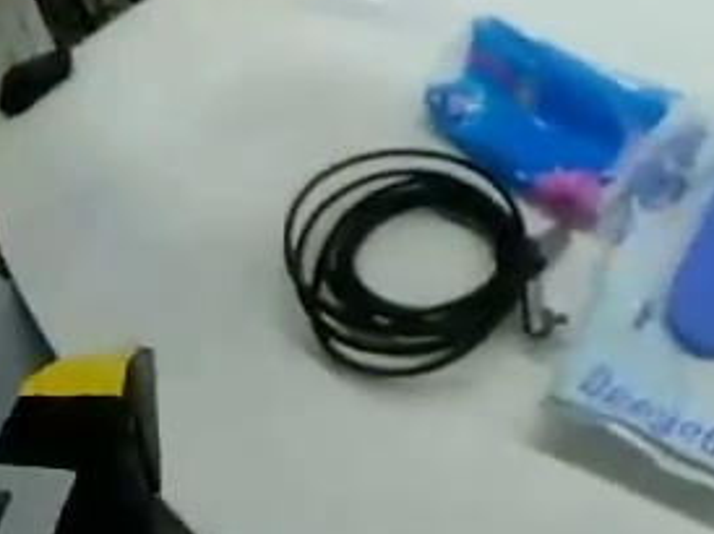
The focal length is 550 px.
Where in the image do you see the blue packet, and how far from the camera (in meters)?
(535,97), 0.272 meters

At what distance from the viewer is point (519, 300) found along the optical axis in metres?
0.226

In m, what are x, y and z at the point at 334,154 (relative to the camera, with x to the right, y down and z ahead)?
(-0.013, -0.064, 0.316)

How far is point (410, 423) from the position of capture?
0.691 feet

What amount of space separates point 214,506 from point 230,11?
0.446 meters

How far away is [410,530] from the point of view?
18.5 centimetres

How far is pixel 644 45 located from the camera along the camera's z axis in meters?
0.303

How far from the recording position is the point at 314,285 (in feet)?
0.849

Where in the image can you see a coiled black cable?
(394, 259)

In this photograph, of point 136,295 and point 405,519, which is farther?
point 136,295

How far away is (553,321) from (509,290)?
2.2cm

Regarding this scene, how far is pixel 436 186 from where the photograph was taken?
0.265 meters

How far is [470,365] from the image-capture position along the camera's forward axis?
0.217 meters

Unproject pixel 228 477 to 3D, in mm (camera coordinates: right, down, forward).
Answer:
(-55, 90, 215)

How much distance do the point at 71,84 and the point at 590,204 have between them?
489mm

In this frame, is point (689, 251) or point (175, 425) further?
point (175, 425)

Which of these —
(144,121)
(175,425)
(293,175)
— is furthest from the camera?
(144,121)

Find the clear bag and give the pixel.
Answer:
(629, 347)

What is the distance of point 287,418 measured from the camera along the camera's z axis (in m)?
0.226

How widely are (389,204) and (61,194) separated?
257 mm
